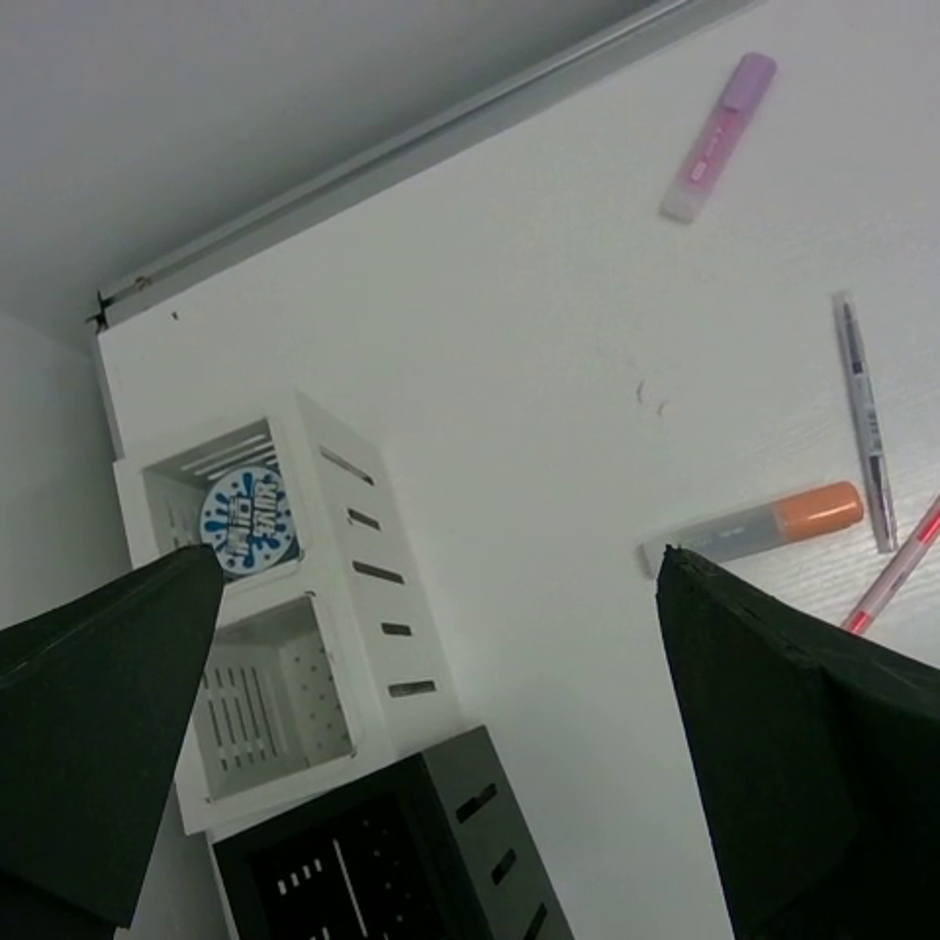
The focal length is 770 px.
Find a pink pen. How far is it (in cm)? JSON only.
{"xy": [747, 87], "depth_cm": 48.6}
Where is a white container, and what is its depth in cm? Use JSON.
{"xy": [294, 684], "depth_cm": 45.7}
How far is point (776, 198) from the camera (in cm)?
47.2
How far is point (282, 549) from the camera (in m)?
0.40
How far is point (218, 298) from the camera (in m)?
0.56
